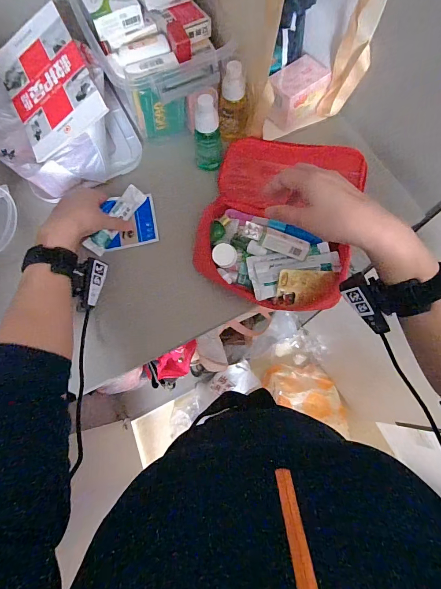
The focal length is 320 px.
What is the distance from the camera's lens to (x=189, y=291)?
663 mm

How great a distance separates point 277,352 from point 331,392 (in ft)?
1.01

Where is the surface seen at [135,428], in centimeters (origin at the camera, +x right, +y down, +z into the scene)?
(-40.6, 64.0, 152.1)

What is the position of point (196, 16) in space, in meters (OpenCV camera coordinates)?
(-0.040, -0.443, 0.502)

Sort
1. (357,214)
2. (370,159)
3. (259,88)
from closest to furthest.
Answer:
(357,214) → (259,88) → (370,159)

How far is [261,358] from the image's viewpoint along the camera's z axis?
5.067 ft

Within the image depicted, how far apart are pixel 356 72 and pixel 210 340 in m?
0.88

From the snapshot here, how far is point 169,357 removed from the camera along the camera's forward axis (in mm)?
1223

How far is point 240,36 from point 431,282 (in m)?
0.44

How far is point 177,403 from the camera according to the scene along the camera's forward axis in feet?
4.87

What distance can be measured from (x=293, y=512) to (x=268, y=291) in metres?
0.29

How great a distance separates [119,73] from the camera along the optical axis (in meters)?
0.47

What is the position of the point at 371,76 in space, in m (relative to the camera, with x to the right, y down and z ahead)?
(0.243, -0.352, 0.521)

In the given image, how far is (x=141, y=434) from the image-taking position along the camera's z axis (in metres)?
1.53

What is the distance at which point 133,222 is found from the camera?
53.5 cm

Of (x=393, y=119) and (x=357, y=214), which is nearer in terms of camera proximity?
(x=357, y=214)

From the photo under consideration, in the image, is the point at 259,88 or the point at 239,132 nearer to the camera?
the point at 259,88

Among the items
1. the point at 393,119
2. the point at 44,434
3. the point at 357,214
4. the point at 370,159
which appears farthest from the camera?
the point at 370,159

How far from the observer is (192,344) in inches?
49.37

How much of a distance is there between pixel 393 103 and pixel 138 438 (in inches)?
61.28

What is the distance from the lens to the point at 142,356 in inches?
21.06

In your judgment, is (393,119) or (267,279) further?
(393,119)

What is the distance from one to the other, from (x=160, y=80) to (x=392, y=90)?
36.0 centimetres
